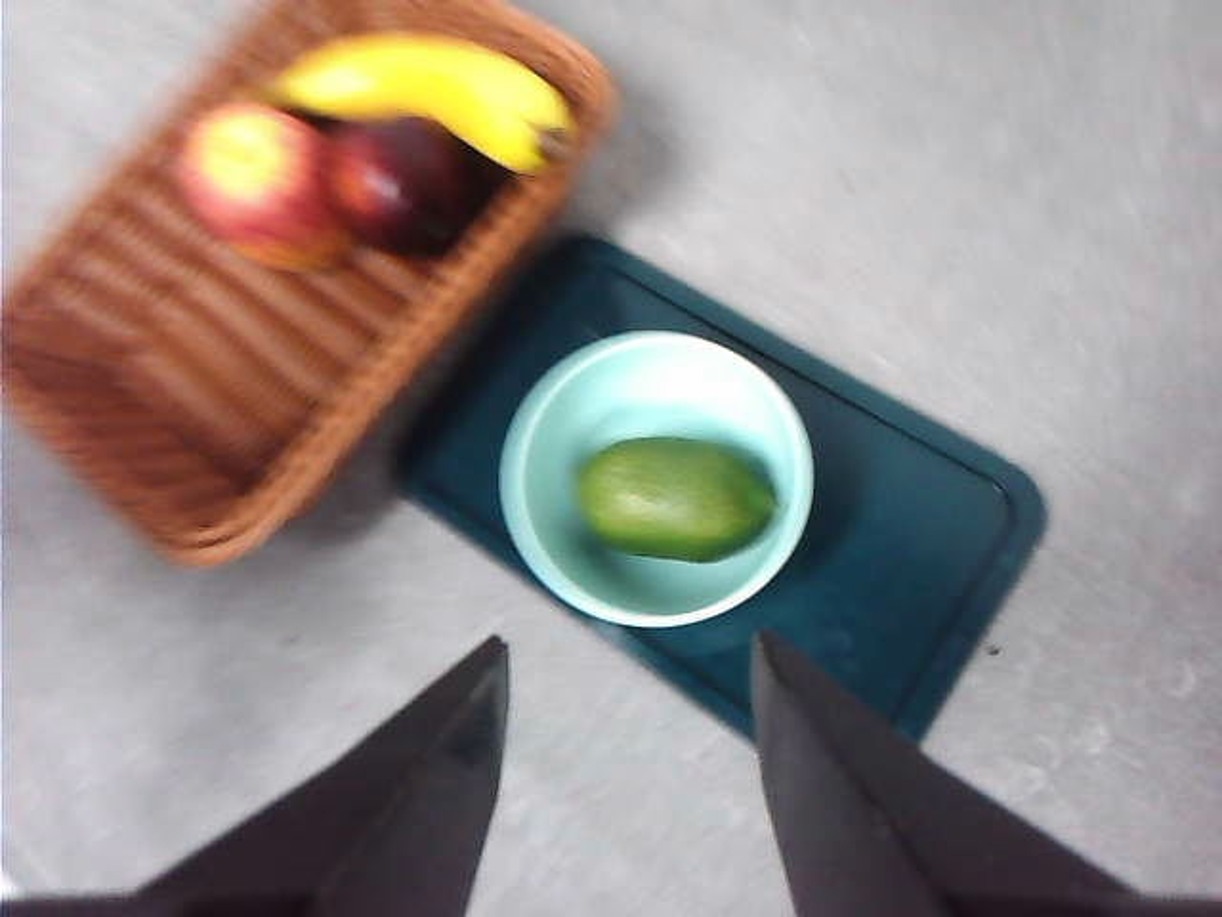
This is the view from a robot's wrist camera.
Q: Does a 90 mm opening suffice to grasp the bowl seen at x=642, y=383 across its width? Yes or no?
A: no
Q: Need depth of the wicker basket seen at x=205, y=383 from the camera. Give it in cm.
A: 43.9 cm
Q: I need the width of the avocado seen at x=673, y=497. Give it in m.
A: 0.049 m
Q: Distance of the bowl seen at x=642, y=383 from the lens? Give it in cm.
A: 37.1 cm
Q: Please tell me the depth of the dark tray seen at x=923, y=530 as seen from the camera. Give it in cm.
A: 37.1 cm
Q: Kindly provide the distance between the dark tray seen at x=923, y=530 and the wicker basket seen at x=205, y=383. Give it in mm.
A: 355 mm
